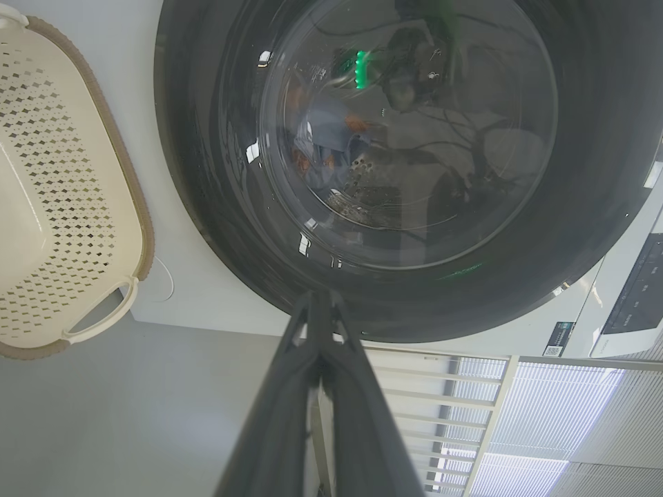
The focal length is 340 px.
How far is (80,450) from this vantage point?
468mm

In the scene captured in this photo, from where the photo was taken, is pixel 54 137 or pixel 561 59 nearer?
pixel 561 59

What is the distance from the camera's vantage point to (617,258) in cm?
35.3

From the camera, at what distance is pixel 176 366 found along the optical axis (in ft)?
2.293

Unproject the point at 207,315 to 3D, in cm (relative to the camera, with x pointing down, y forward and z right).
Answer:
(10.2, 50.7, -18.7)

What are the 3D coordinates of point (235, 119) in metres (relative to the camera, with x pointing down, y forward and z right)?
(-0.126, 0.323, -0.093)

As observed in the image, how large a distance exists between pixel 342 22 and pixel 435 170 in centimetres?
17.3

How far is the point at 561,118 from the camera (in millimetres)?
289

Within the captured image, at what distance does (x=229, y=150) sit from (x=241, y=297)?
22.1 cm

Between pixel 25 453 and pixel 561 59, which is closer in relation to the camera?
pixel 561 59

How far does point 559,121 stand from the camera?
291 mm

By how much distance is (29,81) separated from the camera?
32.7cm

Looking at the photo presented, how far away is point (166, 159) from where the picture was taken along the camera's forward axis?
34.6cm

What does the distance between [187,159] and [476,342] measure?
0.417m

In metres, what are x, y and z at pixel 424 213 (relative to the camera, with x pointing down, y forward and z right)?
(-0.038, 0.374, 0.103)

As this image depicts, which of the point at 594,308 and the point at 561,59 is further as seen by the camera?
the point at 594,308

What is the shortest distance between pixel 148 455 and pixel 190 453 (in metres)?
0.163

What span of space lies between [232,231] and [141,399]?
1.439 feet

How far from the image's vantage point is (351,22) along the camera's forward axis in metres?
0.312

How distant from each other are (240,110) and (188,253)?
0.217 m

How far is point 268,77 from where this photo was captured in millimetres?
324
